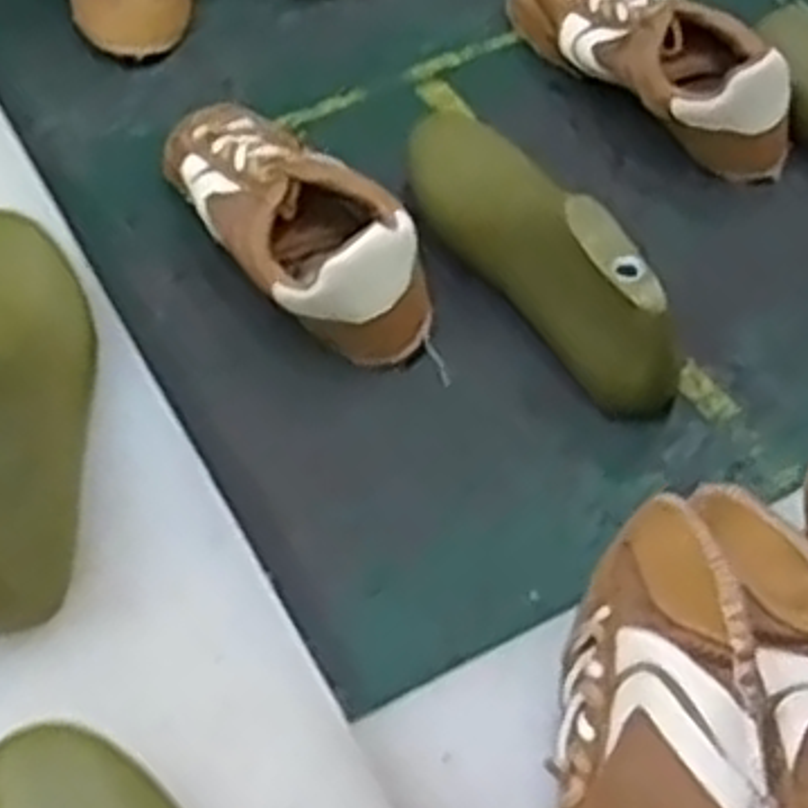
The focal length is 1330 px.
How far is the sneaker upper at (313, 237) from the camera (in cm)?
75.6
